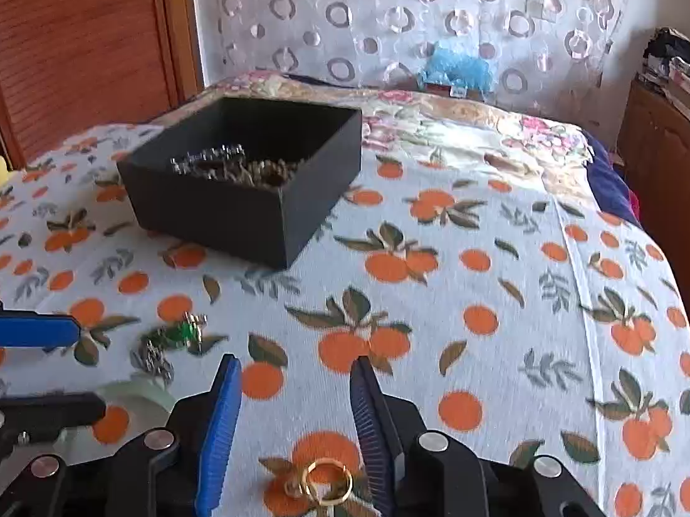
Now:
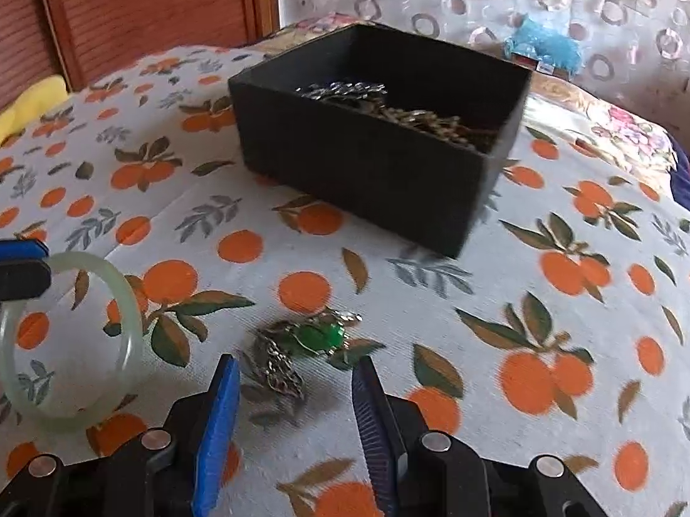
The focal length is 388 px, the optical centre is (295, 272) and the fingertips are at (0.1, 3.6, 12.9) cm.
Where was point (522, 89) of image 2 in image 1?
[340, 129]
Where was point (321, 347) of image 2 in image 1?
[181, 342]
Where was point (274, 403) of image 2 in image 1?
[152, 382]
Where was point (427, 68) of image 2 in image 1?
[277, 125]
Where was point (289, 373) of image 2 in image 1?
[161, 361]
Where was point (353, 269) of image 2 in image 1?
[210, 288]
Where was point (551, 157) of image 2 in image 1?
[396, 177]
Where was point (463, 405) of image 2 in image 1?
[286, 373]
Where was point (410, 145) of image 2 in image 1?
[236, 194]
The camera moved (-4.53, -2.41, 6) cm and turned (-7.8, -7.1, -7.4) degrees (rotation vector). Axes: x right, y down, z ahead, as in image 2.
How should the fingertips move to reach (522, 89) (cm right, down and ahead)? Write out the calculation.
Same point in image 1: (340, 129)
Lens distortion: too large to triangulate
Depth ~ 16.8 cm
Right of the camera ~ 12.5 cm
Down from the camera ~ -10.0 cm
Offset = (right, down, depth) - fingertips = (12.5, -10.0, 16.8) - (0.1, 3.6, 12.9) = (12.4, -13.6, 3.9) cm
Between the fingers? no
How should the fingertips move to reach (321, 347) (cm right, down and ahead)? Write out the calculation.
Same point in image 1: (181, 342)
Lens distortion: too large to triangulate
Depth ~ 13.3 cm
Right of the camera = (x - centre x) * depth / focal length = (321 - 295) * 13.3 / 388 = 0.9 cm
Down from the camera = (y - centre y) * depth / focal length = (347 - 272) * 13.3 / 388 = 2.6 cm
Offset = (right, down, depth) - fingertips = (0.9, 2.6, 13.3) - (0.1, 3.6, 12.9) = (0.8, -1.0, 0.4) cm
Between the fingers? maybe
